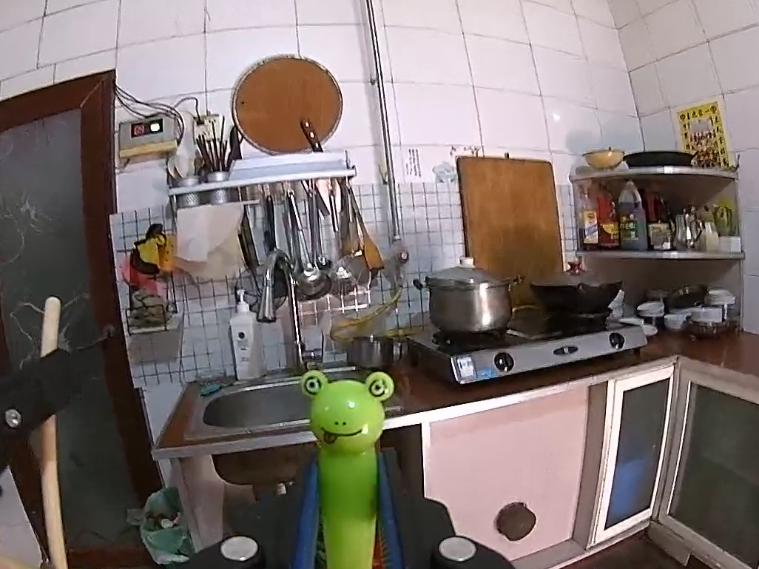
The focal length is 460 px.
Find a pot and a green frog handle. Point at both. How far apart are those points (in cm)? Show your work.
Pot: at (469, 301), depth ~ 121.7 cm
Green frog handle: at (347, 493), depth ~ 10.6 cm
Gap in the image plane ~ 37.1 cm
Depth gap = 121.7 - 10.6 = 111.1 cm
Total distance = sqrt(gap in the image plane**2 + depth gap**2) = sqrt(37.1**2 + 111.1**2) = 117.1 cm
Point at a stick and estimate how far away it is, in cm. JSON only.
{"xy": [50, 449], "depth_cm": 13.1}
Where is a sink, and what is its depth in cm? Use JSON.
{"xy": [262, 405], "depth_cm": 118.6}
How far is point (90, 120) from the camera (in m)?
1.272
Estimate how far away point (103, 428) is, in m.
1.472
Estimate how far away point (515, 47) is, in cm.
152.1
